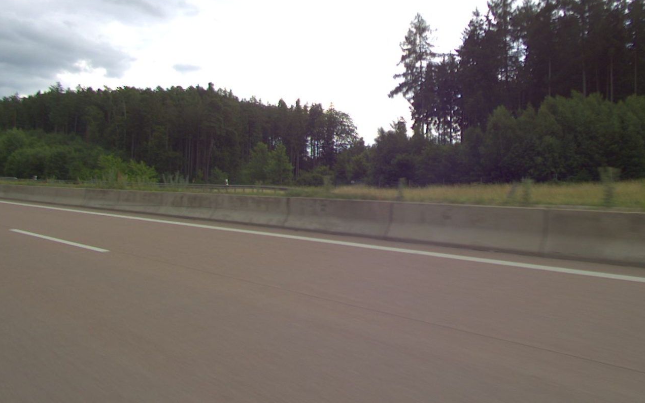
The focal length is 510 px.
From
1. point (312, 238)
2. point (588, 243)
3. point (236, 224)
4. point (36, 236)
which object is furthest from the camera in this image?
point (236, 224)

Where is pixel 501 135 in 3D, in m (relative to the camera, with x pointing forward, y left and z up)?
(56.80, -20.88, 7.43)

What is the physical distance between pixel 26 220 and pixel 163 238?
8858 millimetres

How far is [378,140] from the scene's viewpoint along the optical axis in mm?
72368

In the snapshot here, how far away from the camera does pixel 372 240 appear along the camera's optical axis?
1107cm

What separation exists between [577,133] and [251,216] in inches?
1950

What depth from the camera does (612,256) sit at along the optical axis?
769cm

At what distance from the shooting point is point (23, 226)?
15852 mm

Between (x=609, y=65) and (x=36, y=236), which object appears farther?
(x=609, y=65)

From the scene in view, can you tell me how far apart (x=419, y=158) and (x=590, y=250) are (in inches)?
2264

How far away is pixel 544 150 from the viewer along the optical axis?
171ft

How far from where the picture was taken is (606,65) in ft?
245

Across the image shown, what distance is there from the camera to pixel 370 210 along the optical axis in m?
11.6

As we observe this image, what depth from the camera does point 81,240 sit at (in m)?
12.2

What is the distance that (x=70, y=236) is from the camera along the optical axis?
13235 mm

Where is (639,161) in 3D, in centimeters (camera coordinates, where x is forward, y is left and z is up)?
(4733, -3146, 374)

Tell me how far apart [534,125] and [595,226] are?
5701cm

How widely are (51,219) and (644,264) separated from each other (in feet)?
59.2

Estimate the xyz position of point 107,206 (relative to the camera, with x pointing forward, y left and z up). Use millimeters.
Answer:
(21738, 8710, -167)

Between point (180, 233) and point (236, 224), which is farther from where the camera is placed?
point (236, 224)

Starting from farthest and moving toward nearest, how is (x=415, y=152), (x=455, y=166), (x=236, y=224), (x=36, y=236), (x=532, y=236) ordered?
(x=415, y=152) > (x=455, y=166) > (x=236, y=224) > (x=36, y=236) > (x=532, y=236)

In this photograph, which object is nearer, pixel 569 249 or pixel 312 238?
pixel 569 249

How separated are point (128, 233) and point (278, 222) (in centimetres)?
376
